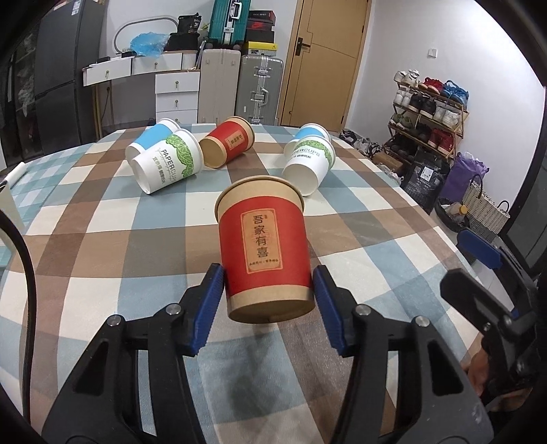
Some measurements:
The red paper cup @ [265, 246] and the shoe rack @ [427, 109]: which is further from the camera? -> the shoe rack
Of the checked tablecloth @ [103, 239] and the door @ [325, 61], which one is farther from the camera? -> the door
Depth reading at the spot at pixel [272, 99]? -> 1577 mm
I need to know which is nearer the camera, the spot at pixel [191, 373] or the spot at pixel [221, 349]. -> the spot at pixel [191, 373]
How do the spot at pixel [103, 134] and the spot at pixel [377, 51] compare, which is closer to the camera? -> the spot at pixel [103, 134]
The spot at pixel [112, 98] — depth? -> 1352 mm
